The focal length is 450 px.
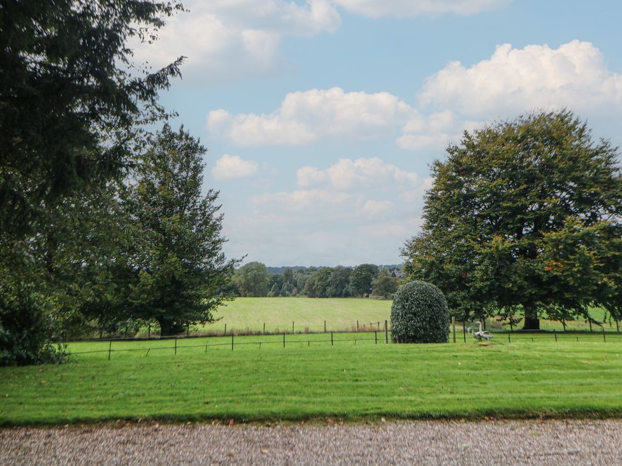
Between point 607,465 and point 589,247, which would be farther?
point 589,247

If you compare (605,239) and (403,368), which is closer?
(403,368)

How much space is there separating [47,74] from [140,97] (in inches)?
64.3

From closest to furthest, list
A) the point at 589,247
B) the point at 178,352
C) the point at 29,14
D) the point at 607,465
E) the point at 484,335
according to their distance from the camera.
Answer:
the point at 607,465, the point at 29,14, the point at 484,335, the point at 178,352, the point at 589,247

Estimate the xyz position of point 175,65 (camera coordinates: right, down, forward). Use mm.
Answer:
(-2812, -3474, 9305)

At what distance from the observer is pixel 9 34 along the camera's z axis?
279 inches

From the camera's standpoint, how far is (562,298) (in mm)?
26562

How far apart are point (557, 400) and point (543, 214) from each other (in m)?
20.1

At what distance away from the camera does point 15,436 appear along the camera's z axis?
7332mm

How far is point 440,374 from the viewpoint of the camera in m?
11.3

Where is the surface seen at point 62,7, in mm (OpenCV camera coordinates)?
(-4135, -3754, 7445)

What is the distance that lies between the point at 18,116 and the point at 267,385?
23.8ft

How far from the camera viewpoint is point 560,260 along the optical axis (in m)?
24.7

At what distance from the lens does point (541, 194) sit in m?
27.3

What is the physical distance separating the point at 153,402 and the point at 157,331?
80.5 ft

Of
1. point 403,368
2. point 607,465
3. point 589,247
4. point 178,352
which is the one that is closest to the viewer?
point 607,465

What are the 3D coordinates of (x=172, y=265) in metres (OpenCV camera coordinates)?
(-8.73, 2.03, 28.23)

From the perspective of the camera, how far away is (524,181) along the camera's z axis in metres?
27.2

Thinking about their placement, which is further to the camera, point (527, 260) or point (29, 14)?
point (527, 260)

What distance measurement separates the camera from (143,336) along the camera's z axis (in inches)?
1140

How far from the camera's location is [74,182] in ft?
27.1

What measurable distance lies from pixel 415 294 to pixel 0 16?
14977 mm

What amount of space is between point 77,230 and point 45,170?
11.6 feet
